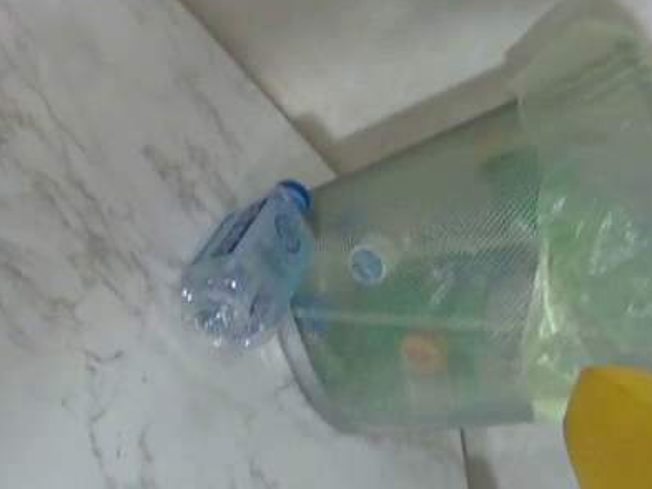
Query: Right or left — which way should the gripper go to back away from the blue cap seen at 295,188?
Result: Left.
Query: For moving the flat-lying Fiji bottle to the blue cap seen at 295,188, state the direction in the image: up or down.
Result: Up.
